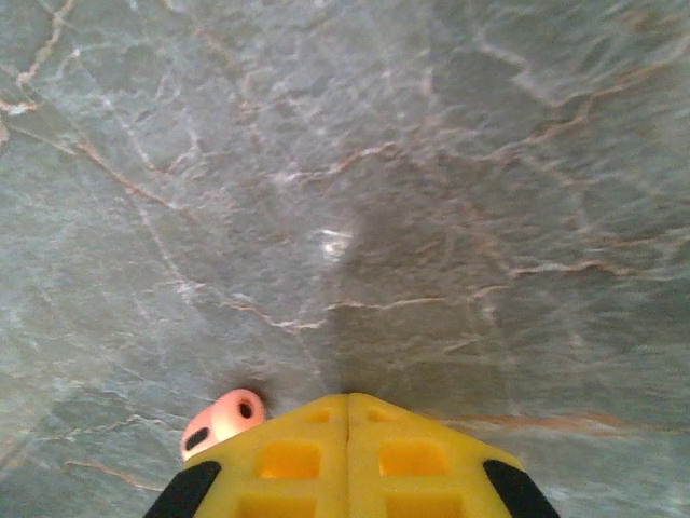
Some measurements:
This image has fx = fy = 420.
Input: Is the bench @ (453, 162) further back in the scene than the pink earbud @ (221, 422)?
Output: no
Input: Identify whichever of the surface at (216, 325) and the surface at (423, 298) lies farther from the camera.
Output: the surface at (216, 325)
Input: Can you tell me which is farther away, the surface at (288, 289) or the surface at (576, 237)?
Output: the surface at (288, 289)
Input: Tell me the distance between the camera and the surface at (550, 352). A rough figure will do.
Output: 69 mm
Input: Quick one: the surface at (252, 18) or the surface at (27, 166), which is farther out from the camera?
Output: the surface at (27, 166)
